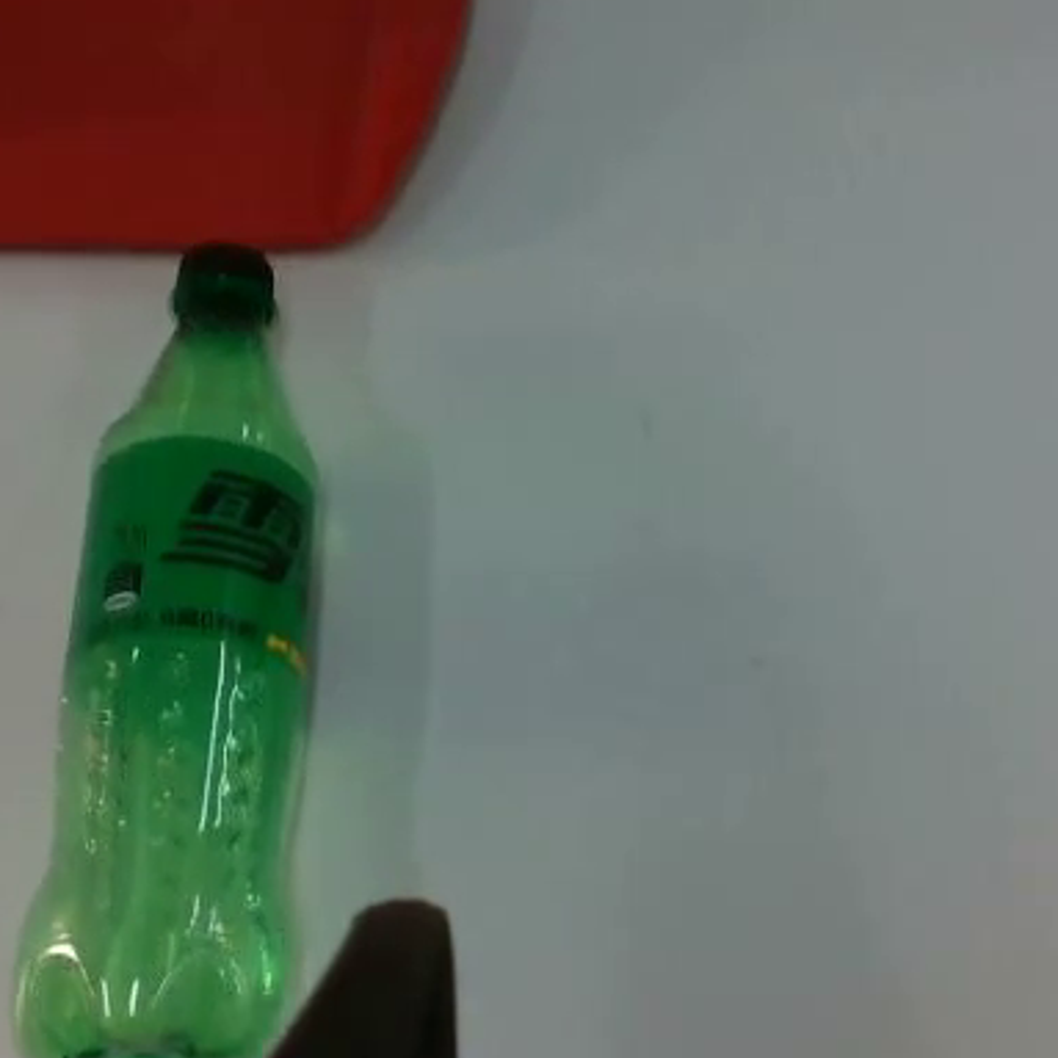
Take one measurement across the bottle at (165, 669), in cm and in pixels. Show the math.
Physical size ≈ 6.0 cm
Edges: (67, 655), (305, 689)
Size in the image = sqrt((305 - 67)^2 + (689 - 655)^2) = 240 px
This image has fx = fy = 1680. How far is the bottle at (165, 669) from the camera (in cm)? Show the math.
Depth = focal length * physical size / size in the image = 1680 * 6.0 / 240 = 42.0 cm
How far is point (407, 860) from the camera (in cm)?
44.3
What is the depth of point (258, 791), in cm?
41.3
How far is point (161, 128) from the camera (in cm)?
58.4
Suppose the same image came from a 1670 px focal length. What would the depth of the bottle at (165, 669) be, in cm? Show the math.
Depth = focal length * physical size / size in the image = 1670 * 6.0 / 240 = 41.8 cm
